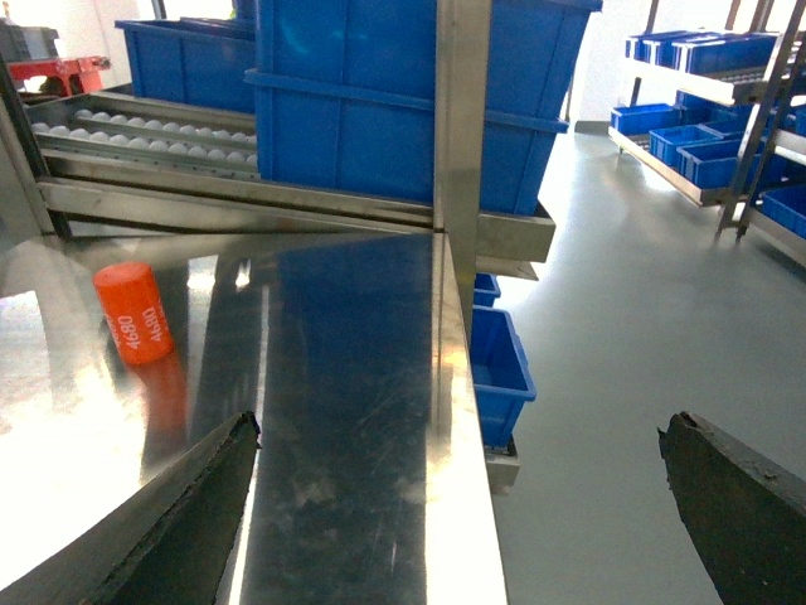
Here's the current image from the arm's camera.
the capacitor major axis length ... 9.3cm
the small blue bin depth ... 133.5cm
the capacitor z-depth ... 43.9cm
